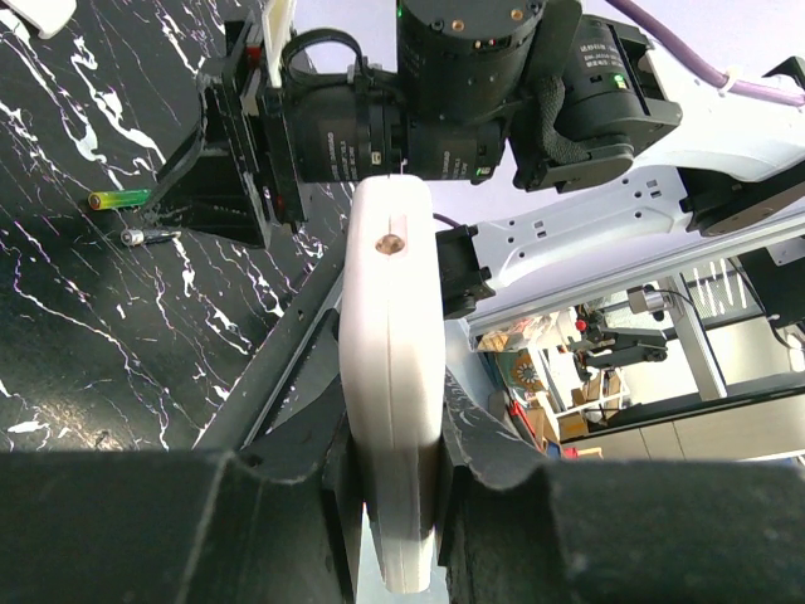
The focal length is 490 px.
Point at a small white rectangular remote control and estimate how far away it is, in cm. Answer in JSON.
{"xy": [393, 378], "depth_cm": 7.4}
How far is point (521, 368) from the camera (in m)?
0.920
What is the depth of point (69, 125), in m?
0.299
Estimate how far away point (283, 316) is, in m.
0.436
